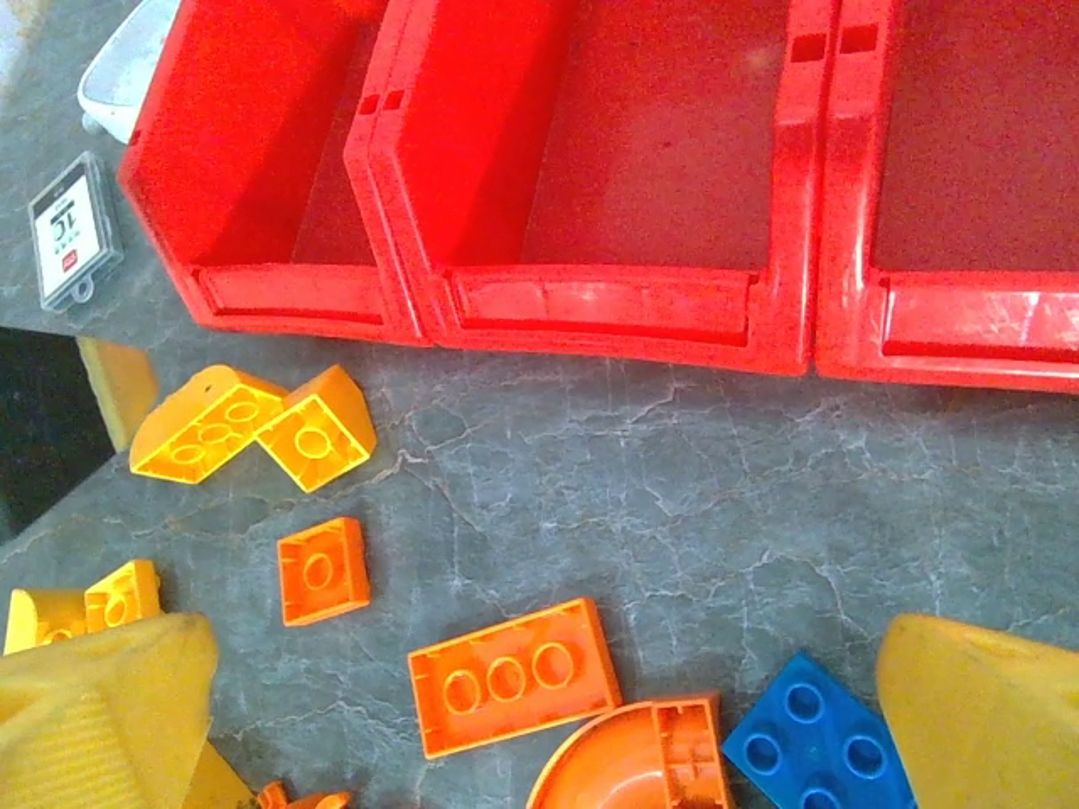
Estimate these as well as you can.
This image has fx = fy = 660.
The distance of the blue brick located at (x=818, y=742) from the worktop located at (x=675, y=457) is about 86 mm.
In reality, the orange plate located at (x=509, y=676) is 32 mm wide.
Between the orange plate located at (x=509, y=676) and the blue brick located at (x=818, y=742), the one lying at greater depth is the orange plate.
